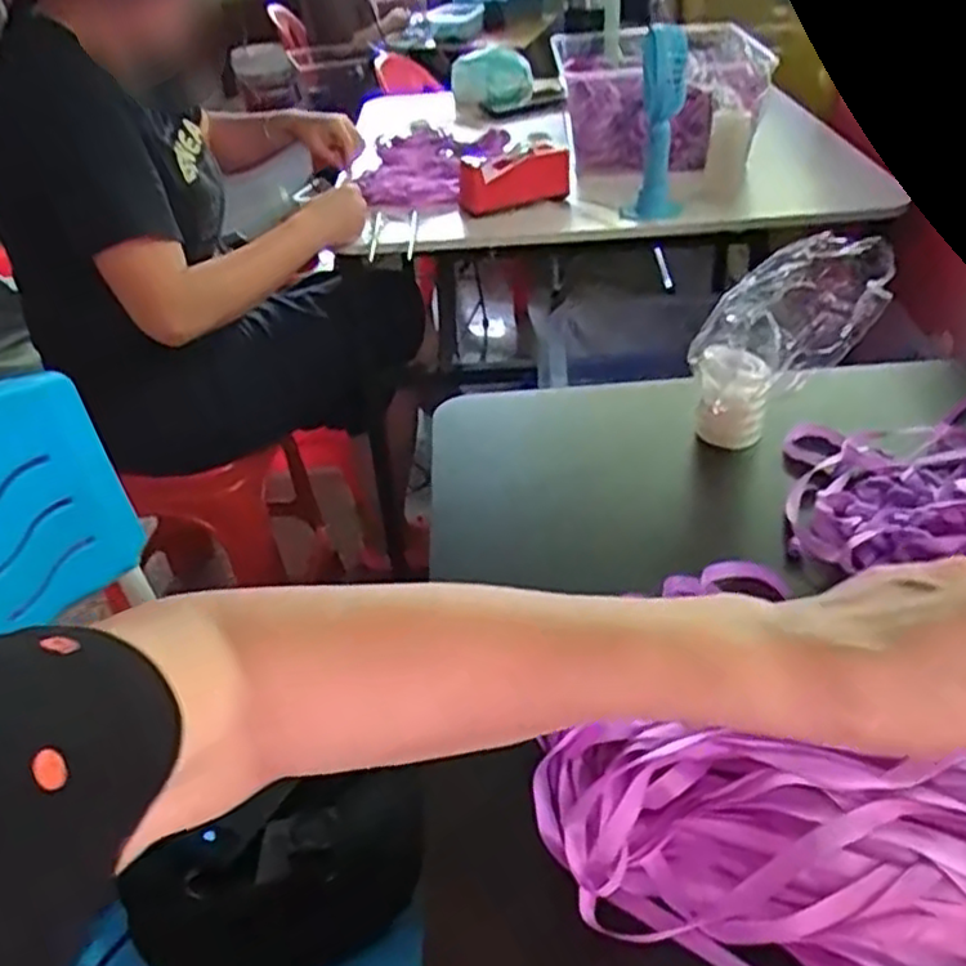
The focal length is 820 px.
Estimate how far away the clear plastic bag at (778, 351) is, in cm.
55.7
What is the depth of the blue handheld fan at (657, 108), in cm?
106.6
